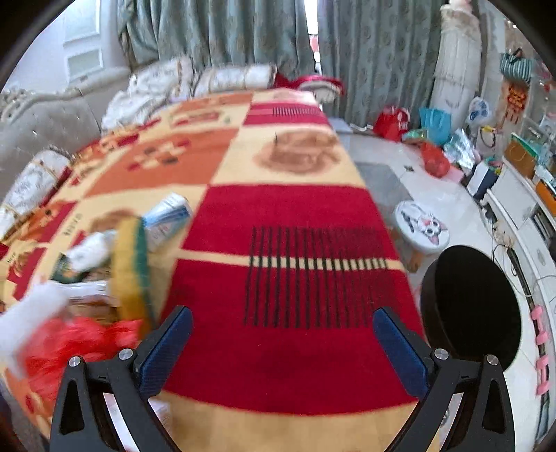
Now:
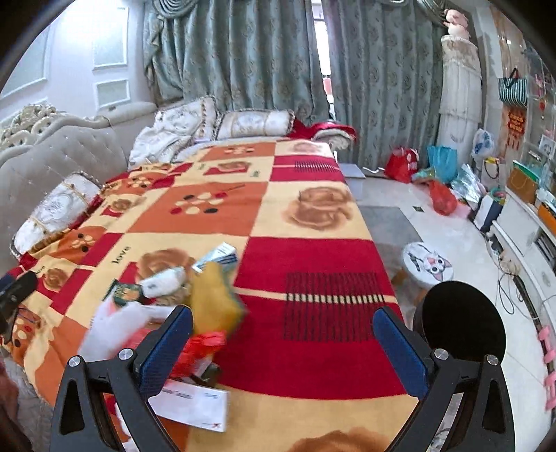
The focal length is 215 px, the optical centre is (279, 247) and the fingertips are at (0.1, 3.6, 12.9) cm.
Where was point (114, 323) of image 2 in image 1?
[20, 312]
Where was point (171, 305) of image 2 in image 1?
[106, 279]
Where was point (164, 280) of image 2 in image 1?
[91, 249]
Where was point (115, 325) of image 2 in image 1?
[20, 316]
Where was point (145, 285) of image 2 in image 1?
[73, 257]
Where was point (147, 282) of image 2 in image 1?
[75, 253]
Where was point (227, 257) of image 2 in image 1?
[176, 212]
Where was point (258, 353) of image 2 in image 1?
[209, 346]
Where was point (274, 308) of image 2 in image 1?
[233, 278]
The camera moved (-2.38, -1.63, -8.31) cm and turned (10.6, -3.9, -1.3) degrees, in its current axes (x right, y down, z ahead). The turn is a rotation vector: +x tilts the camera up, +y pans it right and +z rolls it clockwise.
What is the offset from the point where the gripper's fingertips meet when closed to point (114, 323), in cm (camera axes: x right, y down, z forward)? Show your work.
Match in image 1: (20, 312)
Lens distortion: too large to triangulate
Depth ≈ 15.8 cm
Right of the camera ≈ -16.6 cm
Down from the camera ≈ 7.6 cm
Offset = (right, down, depth) − fingertips = (-16.6, 7.6, 15.8) − (0.1, 3.6, 12.9) = (-16.7, 4.0, 2.9) cm
Between the fingers? no
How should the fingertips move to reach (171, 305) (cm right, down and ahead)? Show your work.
Match in image 1: (106, 279)
Lens distortion: too large to triangulate
Depth ≈ 25.0 cm
Right of the camera ≈ -14.2 cm
Down from the camera ≈ 7.6 cm
Offset = (right, down, depth) − fingertips = (-14.2, 7.6, 25.0) − (0.1, 3.6, 12.9) = (-14.3, 4.0, 12.1) cm
Between the fingers? no
